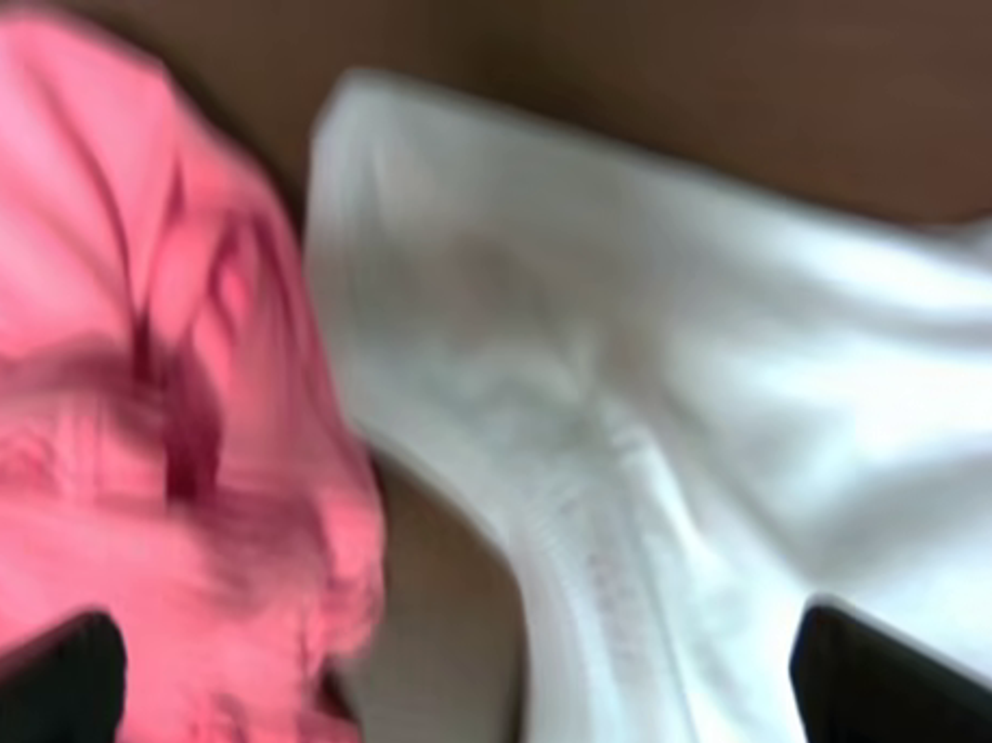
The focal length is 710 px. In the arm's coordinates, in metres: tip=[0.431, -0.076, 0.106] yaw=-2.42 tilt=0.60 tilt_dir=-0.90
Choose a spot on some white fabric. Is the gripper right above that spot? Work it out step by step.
White fabric: pixel (750, 399)
Where the gripper would land: (427, 559)
Error right in the image ~ 0.097 m
Error up in the image ~ 0.048 m
Image right, in the arm's axes = (cos(yaw), sin(yaw)) = (cos(-2.42), sin(-2.42)) = (-0.751, -0.661)
Image up, in the arm's axes = (-sin(yaw), cos(yaw)) = (0.661, -0.751)
Move = error right * image right + error up * image up = 0.097 * (-0.751, -0.661) + 0.048 * (0.661, -0.751) = (-0.041, -0.100) m
Goal = tip + move = (0.431, -0.076) + (-0.041, -0.100) = (0.390, -0.176) m
Distance to move = sqrt((-0.041)**2 + (-0.100)**2) = 0.108 m
Lined up (within 0.02 m)? 0.108 >= 0.02, so no
